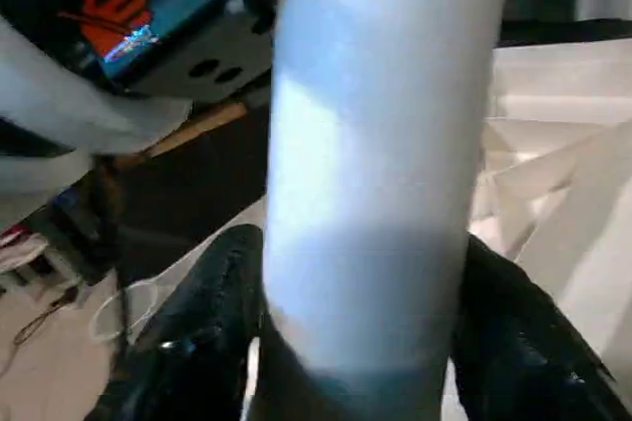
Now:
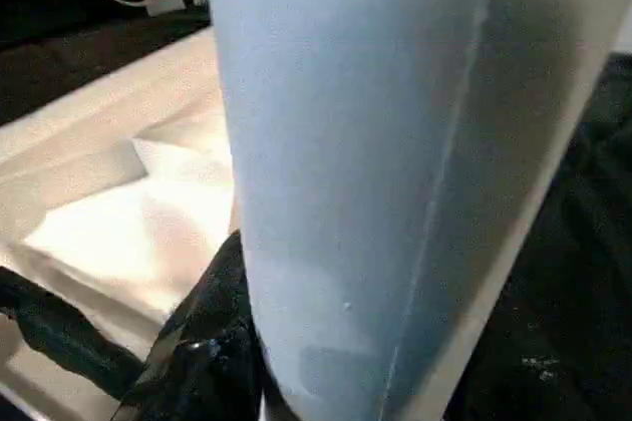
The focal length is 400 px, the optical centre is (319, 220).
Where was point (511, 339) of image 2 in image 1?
on the gripper
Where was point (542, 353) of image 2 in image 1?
on the gripper
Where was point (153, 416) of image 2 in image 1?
on the gripper
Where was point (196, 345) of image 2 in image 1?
on the gripper
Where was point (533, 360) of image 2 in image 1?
on the gripper
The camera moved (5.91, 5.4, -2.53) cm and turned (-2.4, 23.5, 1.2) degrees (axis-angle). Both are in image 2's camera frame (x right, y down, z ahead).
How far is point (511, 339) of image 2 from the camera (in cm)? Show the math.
In image 1: it moves with the camera, so can't triangulate
Depth by eye ≈ 7.0 cm
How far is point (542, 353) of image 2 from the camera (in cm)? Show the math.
In image 1: it moves with the camera, so can't triangulate
Depth by eye ≈ 6.7 cm
